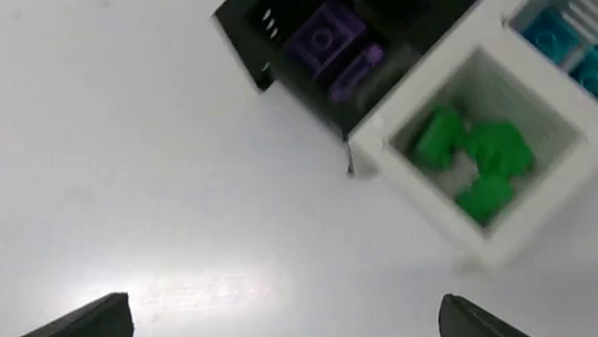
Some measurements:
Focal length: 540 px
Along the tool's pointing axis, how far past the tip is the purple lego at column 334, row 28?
Around 25.7 cm to go.
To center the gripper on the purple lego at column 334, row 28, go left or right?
Going by the photo, right.
